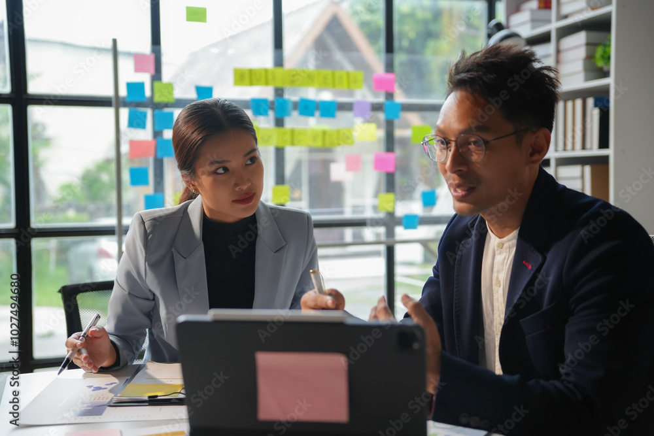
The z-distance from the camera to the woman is 142 cm.
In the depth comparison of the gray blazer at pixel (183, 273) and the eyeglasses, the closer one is the eyeglasses.
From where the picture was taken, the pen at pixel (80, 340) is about 120 cm away.
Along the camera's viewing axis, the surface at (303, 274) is 145 cm out.
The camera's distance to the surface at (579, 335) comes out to 99 cm.
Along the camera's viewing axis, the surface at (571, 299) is 103 cm out.
